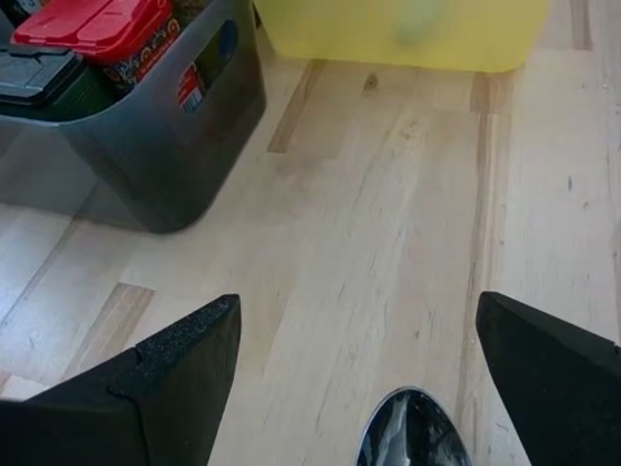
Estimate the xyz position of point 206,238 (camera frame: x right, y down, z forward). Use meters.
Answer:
(-0.053, 0.003, 0.214)

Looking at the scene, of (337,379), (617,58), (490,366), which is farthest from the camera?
(617,58)

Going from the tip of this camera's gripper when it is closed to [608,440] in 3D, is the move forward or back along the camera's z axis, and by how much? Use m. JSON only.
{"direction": "back", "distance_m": 0.046}

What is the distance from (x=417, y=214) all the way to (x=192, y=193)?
112mm

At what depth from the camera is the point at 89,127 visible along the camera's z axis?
0.162m

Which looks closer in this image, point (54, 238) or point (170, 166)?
point (170, 166)

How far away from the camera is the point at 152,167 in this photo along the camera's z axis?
0.188 metres

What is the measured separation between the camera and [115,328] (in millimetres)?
192

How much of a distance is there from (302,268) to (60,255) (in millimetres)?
132

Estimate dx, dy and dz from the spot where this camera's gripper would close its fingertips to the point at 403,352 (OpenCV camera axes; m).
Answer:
(0.023, 0.027, 0.055)

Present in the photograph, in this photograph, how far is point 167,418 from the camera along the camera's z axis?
68 millimetres

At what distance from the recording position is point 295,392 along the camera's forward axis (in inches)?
6.39

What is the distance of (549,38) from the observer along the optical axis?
26.1cm

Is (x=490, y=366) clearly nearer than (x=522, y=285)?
Yes

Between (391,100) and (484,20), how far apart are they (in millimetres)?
65

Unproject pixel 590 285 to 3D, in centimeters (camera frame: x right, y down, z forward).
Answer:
(11.5, 2.1, 16.7)

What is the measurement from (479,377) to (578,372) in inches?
3.65

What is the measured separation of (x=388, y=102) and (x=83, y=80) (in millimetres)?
160

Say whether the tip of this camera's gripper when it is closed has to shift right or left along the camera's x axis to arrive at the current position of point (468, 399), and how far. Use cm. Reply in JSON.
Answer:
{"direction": "right", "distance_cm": 4.5}

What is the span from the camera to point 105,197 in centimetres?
20.2

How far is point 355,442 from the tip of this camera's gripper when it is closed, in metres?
0.068

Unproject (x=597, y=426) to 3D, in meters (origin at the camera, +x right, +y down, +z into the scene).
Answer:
(0.046, 0.031, 0.065)

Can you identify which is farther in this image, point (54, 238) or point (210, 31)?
point (54, 238)

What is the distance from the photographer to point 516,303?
0.096 m

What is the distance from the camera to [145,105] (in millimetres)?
169

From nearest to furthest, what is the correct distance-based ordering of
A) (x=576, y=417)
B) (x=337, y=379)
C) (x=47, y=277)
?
(x=576, y=417) < (x=337, y=379) < (x=47, y=277)

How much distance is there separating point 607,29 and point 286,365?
0.282m
